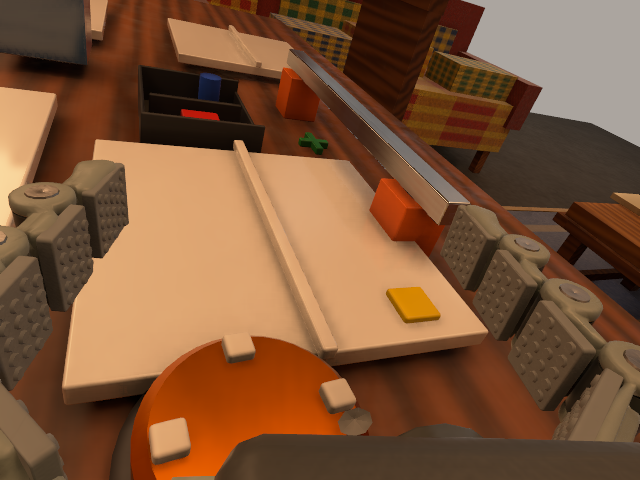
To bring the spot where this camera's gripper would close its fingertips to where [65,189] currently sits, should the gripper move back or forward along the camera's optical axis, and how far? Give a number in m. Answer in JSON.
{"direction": "back", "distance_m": 0.037}

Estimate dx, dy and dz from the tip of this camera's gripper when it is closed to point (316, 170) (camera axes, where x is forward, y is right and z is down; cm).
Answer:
(28.6, 0.4, -6.3)

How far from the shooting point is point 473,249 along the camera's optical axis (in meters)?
0.139

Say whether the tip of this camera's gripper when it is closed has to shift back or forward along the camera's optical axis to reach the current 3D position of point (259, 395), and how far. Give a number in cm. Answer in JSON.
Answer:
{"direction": "forward", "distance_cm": 4.0}

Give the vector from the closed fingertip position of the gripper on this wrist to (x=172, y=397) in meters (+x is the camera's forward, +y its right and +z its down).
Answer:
(0.029, -0.056, 0.078)

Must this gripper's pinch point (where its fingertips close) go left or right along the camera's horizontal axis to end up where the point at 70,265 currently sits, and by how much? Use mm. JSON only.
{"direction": "left", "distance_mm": 55}

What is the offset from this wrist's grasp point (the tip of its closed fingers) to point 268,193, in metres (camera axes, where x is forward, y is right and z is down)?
(0.222, -0.038, -0.032)

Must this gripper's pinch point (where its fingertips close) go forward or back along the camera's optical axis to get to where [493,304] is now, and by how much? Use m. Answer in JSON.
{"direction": "back", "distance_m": 0.024}

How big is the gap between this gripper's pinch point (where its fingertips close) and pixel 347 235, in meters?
0.201

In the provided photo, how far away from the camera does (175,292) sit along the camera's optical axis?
24.7 centimetres

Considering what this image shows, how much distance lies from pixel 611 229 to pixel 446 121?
132.2 cm

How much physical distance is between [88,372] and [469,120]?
2768mm

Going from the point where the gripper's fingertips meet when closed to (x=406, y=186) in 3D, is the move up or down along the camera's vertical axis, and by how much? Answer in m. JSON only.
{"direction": "up", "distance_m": 0.037}

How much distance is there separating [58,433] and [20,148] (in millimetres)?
242

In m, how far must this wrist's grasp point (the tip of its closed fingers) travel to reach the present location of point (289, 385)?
0.093

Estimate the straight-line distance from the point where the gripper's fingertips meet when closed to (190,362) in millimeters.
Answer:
97

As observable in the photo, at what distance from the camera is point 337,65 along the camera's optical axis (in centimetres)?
219.2

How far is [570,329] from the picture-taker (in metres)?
0.098

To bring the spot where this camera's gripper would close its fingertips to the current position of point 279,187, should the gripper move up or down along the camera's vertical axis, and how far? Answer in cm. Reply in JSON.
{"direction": "up", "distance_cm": 3.9}

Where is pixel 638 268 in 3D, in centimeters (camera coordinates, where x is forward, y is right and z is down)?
(139.0, 107.1, 9.6)
